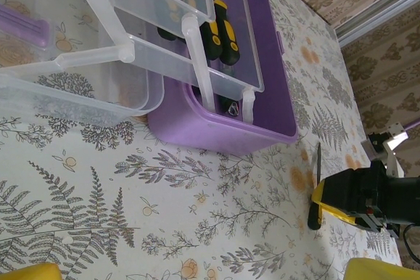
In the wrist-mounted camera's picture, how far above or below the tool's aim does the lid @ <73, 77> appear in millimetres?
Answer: 41 up
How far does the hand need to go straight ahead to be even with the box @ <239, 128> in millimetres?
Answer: 163
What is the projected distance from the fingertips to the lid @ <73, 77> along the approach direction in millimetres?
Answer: 174
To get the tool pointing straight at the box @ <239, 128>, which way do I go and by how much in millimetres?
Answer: 33 right; 0 up
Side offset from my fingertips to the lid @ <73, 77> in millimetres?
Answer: 106 left
